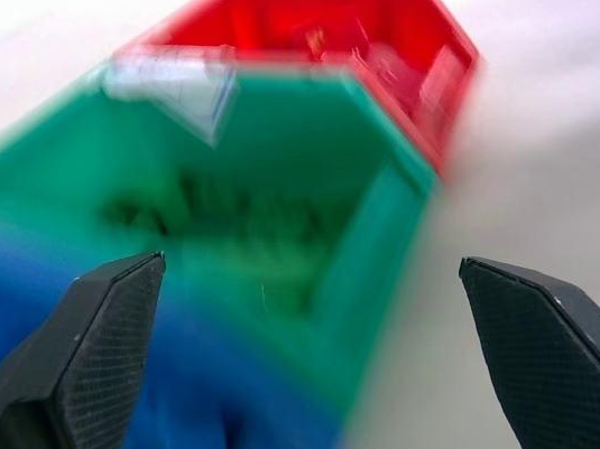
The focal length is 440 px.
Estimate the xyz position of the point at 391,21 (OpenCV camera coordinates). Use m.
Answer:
(0.060, -0.133, 0.296)

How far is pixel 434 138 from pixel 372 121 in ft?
0.132

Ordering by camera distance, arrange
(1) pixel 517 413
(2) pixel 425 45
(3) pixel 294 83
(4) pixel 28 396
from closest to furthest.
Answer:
1. (4) pixel 28 396
2. (1) pixel 517 413
3. (3) pixel 294 83
4. (2) pixel 425 45

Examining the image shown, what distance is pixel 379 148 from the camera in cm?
21.3

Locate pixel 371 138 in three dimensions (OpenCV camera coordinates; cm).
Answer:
(3.3, -4.1, 21.1)

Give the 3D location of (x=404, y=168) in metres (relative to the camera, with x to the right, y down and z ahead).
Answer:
(0.048, -0.026, 0.208)

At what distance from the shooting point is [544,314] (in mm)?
73

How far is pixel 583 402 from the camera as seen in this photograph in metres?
0.063

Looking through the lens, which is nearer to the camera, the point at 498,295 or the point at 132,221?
the point at 498,295

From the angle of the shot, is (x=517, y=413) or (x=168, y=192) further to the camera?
(x=168, y=192)

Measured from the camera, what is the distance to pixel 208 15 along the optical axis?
1.010 ft

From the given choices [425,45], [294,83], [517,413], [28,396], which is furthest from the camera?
[425,45]

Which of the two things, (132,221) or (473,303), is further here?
(132,221)

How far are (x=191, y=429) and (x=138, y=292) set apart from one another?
77 millimetres

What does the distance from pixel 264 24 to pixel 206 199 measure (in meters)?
0.147

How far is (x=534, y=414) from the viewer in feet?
0.241

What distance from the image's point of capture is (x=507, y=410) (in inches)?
3.19

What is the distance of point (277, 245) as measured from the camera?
0.719 ft

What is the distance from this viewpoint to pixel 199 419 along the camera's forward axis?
13.7cm

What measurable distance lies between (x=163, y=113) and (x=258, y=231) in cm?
8.2

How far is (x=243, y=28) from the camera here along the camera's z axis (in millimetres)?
322

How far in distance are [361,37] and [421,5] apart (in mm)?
42

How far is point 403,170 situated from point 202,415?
0.448 feet
